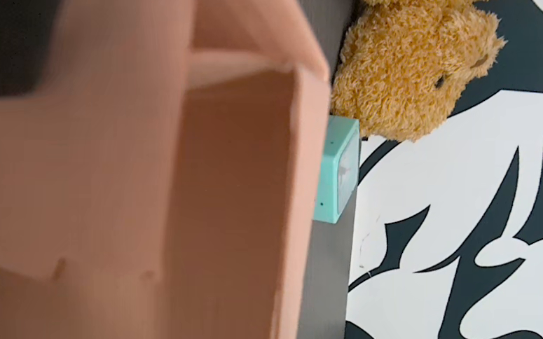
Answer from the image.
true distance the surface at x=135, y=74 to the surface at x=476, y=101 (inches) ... 20.8
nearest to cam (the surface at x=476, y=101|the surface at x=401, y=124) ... surface at x=401, y=124
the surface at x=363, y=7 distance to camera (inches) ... 17.1
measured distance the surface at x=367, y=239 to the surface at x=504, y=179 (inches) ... 7.1
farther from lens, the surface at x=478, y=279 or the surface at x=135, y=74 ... surface at x=478, y=279
